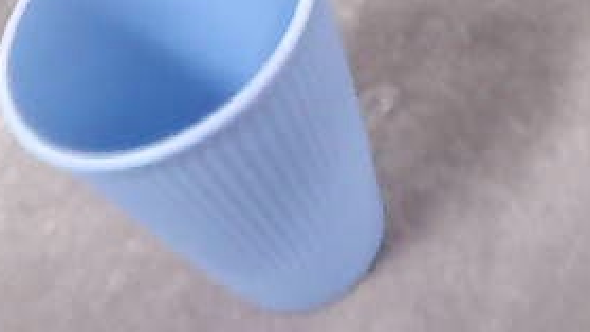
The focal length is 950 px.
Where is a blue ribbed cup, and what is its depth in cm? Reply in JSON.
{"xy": [172, 68], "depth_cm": 27.9}
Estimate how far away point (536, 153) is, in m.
0.286
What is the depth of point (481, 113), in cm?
30.0
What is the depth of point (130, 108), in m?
0.273
